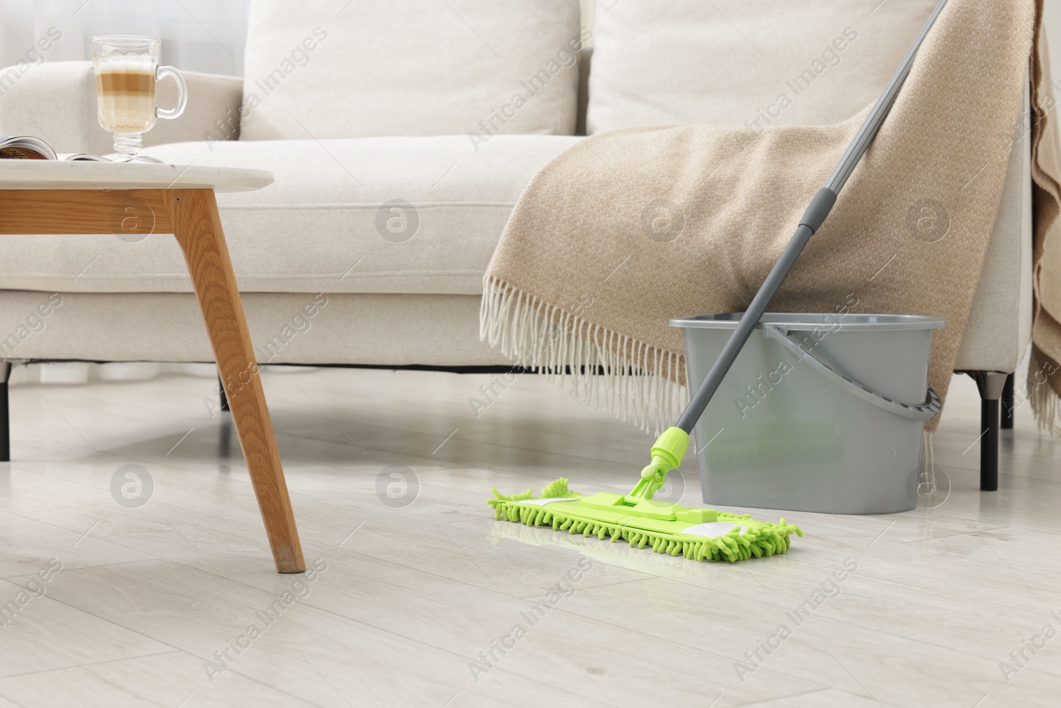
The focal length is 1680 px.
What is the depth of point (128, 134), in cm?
207.9
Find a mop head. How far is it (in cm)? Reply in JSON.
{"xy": [647, 522], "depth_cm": 199.5}
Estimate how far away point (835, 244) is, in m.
2.27
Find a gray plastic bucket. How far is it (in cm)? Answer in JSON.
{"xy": [815, 410], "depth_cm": 213.5}
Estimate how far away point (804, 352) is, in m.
2.10
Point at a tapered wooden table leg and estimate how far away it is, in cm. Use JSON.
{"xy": [237, 361], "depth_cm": 183.2}
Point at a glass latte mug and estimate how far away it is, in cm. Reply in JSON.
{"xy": [130, 89], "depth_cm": 205.7}
